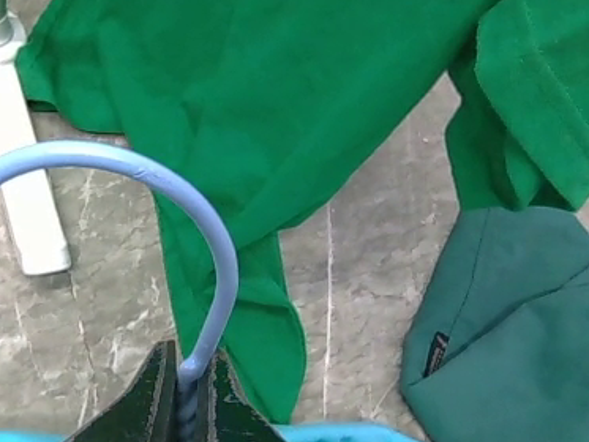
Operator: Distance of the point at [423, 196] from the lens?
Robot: 54.8 cm
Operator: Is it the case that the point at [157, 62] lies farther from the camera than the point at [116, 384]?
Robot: yes
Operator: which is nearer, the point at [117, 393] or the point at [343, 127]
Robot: the point at [343, 127]
